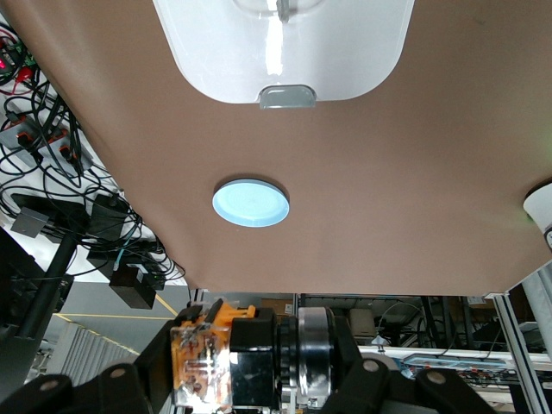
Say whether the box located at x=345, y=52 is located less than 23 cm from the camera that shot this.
no

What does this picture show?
A robot gripper faces a brown tabletop holding a pale blue round object and a white container, with equipment and cables around it.

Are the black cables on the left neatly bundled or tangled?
The black cables are tangled.

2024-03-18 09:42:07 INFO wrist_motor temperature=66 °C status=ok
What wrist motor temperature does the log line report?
66 °C

